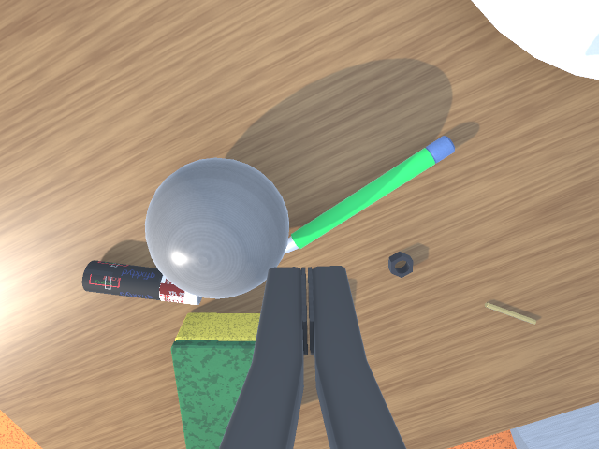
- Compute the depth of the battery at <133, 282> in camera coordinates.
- ~202 mm.
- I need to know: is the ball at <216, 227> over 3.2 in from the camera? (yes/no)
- Yes.
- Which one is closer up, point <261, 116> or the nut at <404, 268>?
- Point <261, 116>.
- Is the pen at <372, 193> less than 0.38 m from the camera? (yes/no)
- Yes.
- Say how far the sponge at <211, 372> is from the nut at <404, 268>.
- ~129 mm.
